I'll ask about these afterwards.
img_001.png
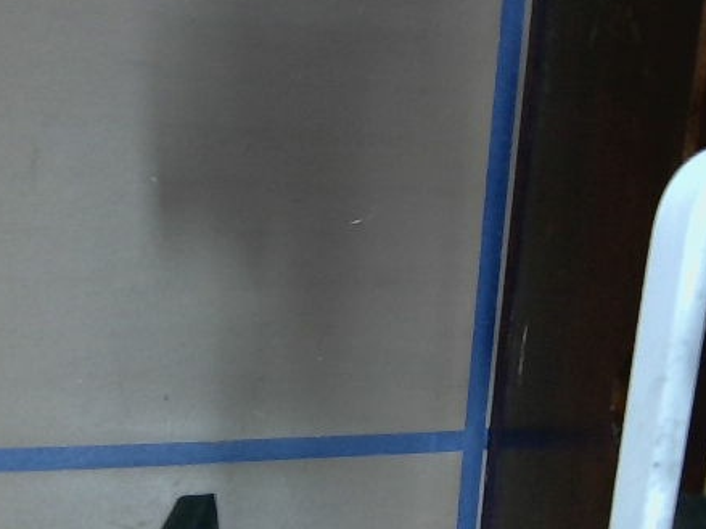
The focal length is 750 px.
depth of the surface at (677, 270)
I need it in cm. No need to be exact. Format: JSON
{"estimate_cm": 16}
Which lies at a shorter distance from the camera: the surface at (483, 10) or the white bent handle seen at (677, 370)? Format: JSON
{"estimate": "white bent handle seen at (677, 370)"}
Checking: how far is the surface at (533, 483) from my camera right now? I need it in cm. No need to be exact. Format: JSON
{"estimate_cm": 30}
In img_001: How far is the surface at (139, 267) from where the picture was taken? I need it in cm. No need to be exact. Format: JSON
{"estimate_cm": 29}
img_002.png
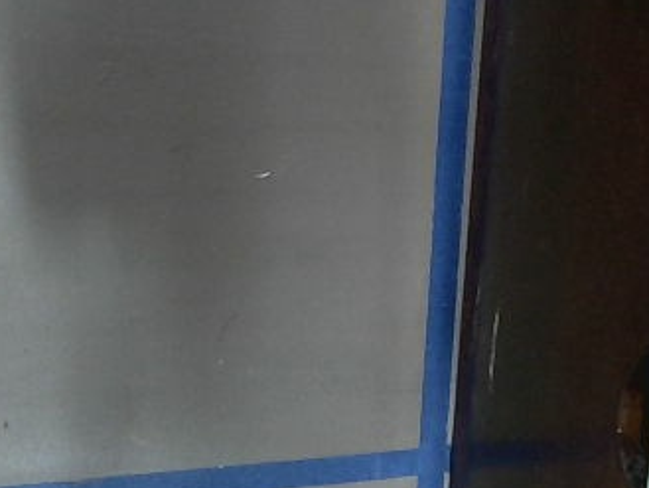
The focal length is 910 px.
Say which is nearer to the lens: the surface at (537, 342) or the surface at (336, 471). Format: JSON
{"estimate": "surface at (537, 342)"}
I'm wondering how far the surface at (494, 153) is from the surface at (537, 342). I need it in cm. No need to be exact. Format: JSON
{"estimate_cm": 6}
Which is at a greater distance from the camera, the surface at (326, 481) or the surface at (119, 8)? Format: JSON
{"estimate": "surface at (326, 481)"}
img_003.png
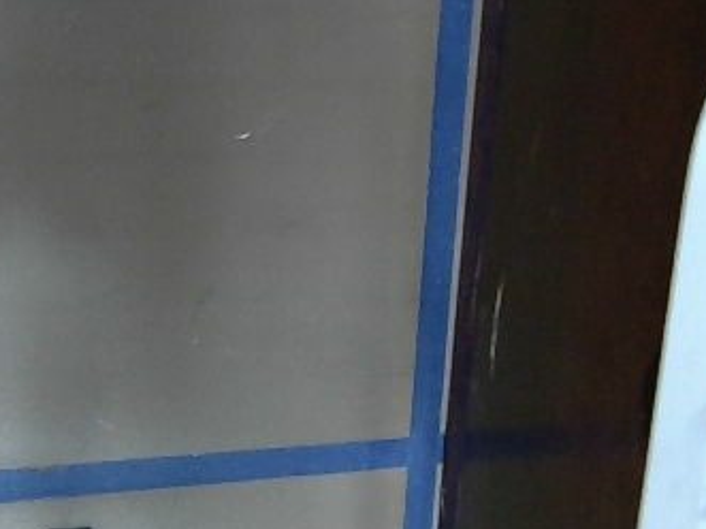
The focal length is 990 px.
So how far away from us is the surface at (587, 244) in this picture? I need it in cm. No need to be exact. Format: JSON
{"estimate_cm": 27}
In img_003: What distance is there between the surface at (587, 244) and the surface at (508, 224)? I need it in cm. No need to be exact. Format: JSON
{"estimate_cm": 2}
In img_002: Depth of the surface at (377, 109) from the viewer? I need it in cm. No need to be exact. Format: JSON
{"estimate_cm": 28}
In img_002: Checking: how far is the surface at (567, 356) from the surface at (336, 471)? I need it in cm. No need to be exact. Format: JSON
{"estimate_cm": 9}
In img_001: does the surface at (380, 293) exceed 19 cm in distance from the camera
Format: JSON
{"estimate": true}
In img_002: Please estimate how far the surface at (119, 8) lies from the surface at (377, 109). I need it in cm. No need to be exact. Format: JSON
{"estimate_cm": 8}
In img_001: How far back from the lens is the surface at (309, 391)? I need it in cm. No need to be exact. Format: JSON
{"estimate_cm": 31}
